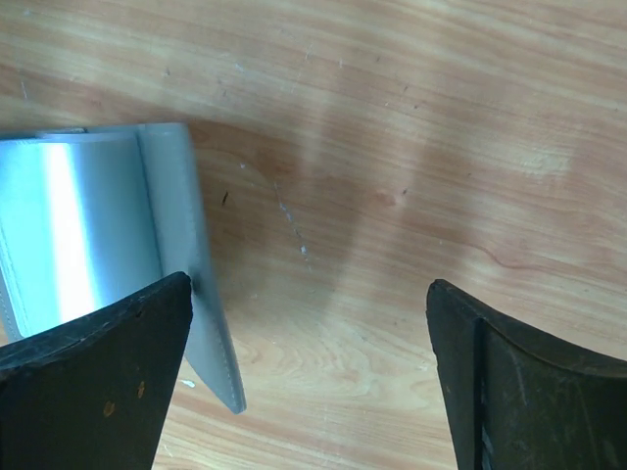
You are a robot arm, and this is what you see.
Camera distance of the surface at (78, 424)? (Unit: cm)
8.2
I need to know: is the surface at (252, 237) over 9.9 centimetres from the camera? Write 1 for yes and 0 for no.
1
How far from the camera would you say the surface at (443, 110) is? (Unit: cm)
16.7
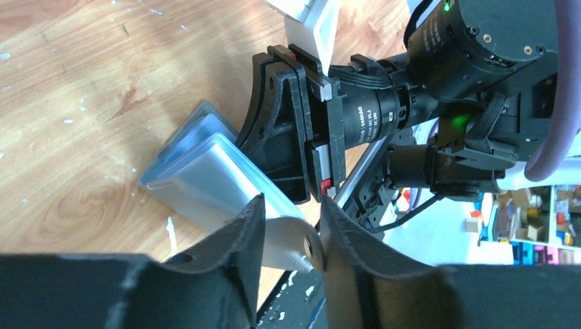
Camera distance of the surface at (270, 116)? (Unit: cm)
17.9
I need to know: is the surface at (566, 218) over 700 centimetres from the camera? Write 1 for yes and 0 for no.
0
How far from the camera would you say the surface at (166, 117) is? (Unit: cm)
21.2
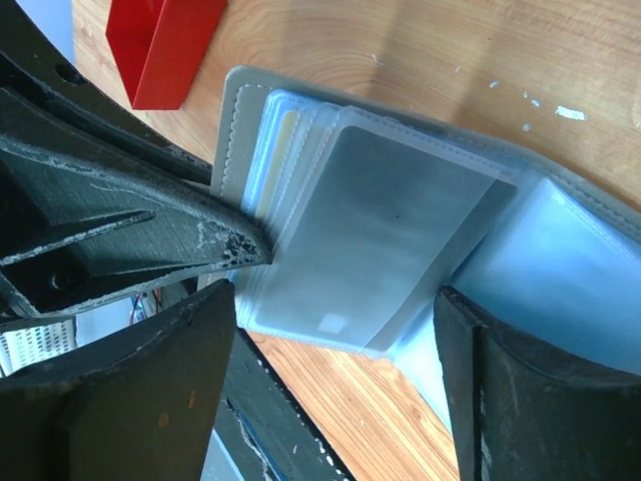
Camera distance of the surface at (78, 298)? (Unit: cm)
14.4
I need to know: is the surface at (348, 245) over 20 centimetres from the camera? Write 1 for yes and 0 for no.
0
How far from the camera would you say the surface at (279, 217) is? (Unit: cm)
12.7
